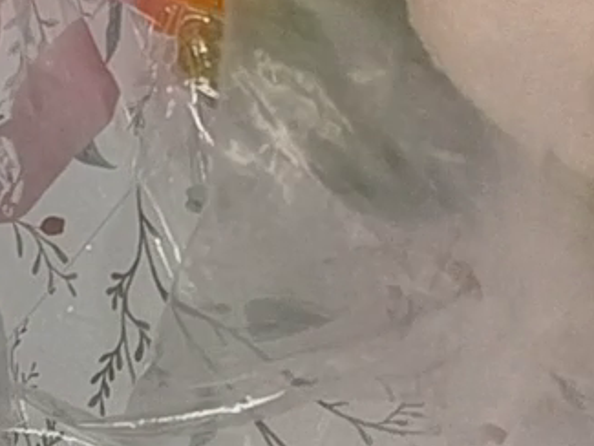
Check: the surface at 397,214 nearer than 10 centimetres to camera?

No

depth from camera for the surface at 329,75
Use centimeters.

19.8

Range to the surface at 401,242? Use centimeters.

18.7

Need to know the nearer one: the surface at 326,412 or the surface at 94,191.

surface at 326,412

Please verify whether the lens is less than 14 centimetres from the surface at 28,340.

No

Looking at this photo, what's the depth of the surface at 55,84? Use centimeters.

23.0

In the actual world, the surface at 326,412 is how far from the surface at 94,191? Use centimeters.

11.4

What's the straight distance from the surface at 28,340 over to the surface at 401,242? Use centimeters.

14.3

